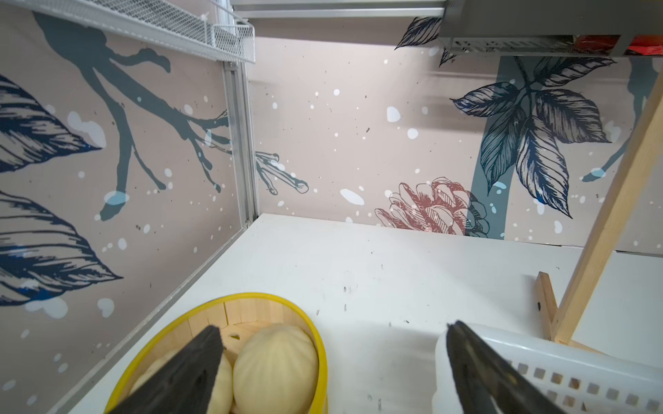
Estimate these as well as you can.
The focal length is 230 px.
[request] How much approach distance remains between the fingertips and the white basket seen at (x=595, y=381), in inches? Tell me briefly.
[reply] Still 0.9 inches.
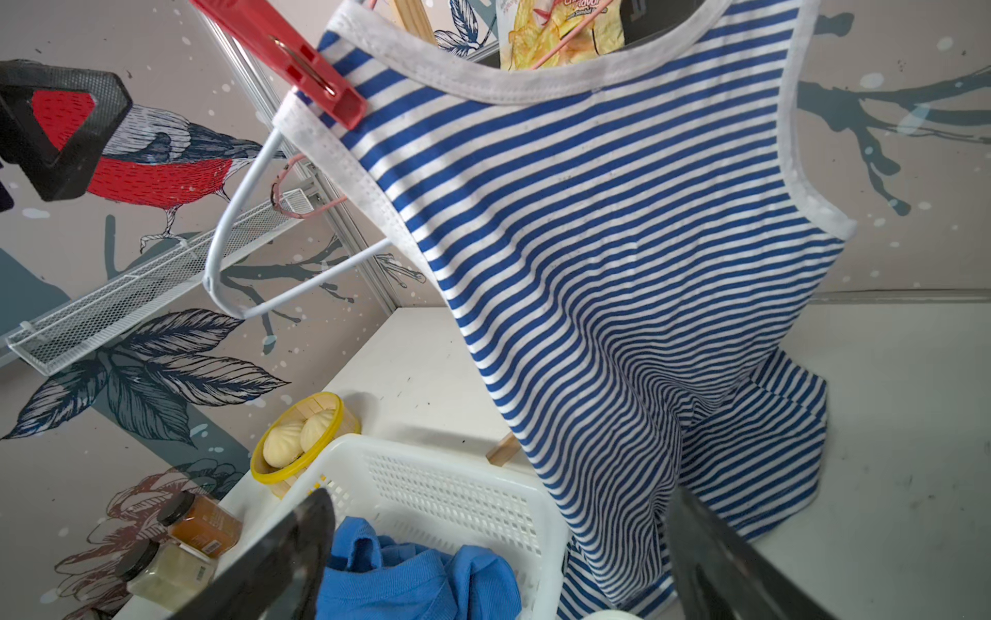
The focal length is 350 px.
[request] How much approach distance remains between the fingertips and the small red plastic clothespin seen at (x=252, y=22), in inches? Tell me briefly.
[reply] Still 3.0 inches.
